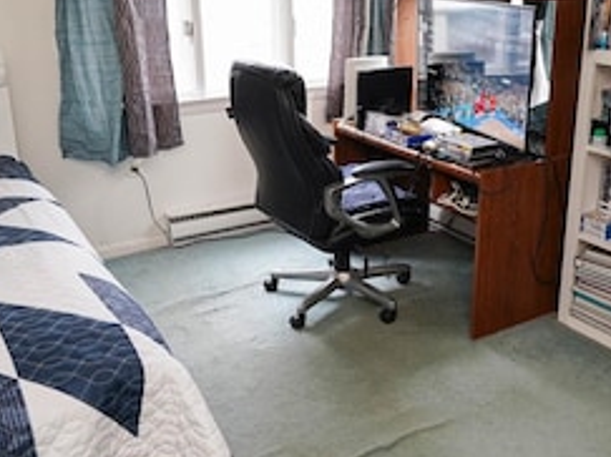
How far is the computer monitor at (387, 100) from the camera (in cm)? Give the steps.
Opposite edges: (362, 69), (362, 126)
Actual size ≈ 25.9 cm
Apparent size = 126 - 69 = 57 px
Focal length ≈ 740 px
Depth = focal length · actual size / apparent size = 740 · 25.9 / 57 = 336.2 cm
